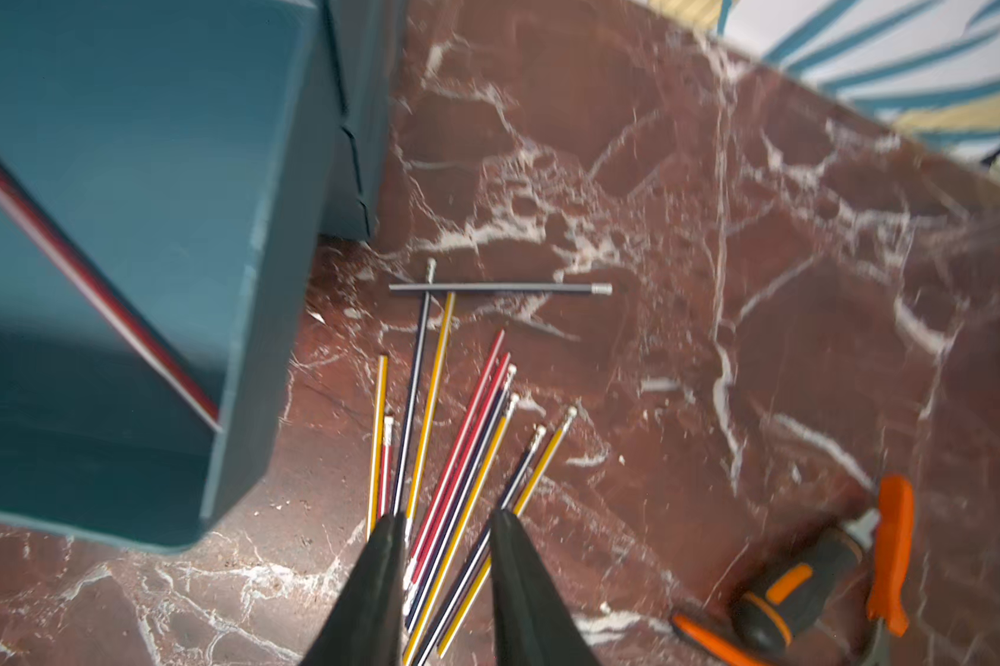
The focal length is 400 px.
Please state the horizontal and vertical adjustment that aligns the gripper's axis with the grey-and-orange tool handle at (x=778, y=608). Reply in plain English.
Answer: For a straight-on approach to the grey-and-orange tool handle at (x=778, y=608), shift the end effector 9.3 inches right and 8.7 inches down.
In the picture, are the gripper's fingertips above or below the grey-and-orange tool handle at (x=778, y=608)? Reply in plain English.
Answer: The gripper's fingertips appear above the grey-and-orange tool handle at (x=778, y=608) in the picture.
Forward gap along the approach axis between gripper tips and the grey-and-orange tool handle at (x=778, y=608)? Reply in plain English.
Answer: Ignoring sideways offset, the grey-and-orange tool handle at (x=778, y=608) is ahead of the fingertips along the gripper's pointing direction by 4.1 inches.
